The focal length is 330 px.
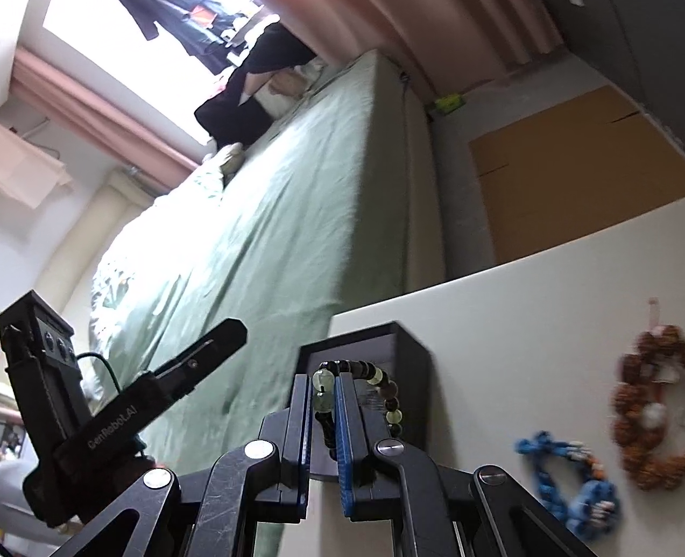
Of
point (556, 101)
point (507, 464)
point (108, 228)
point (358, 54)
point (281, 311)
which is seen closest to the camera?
point (507, 464)

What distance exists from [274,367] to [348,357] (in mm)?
159

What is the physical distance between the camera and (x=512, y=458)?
0.174m

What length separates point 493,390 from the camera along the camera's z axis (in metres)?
0.212

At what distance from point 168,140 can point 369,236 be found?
76.49 inches

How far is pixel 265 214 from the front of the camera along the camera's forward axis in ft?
2.621

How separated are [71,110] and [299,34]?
1.580 meters

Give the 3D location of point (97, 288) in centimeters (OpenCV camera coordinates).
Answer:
(-97.6, 2.3, 106.6)

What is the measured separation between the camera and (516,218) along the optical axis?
0.820 meters

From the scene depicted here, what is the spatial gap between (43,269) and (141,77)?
1.425 metres

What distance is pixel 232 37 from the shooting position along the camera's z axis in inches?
53.87

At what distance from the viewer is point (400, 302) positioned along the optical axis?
32.7 centimetres

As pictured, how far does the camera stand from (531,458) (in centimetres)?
16.4

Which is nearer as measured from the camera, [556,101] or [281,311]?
[281,311]

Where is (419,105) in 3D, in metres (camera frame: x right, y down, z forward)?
(0.344, -0.750, 1.278)

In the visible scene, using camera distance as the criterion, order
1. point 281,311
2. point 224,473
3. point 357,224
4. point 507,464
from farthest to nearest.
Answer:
1. point 357,224
2. point 281,311
3. point 507,464
4. point 224,473

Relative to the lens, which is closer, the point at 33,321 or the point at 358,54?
the point at 33,321

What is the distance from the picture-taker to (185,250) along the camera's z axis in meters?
1.162

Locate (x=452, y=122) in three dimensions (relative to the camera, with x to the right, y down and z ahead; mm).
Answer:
(497, -693, 1308)

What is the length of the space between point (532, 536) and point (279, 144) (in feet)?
4.383

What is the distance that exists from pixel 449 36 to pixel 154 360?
1.640 metres

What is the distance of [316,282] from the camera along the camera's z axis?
0.456 metres

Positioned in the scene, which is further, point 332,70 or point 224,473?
point 332,70
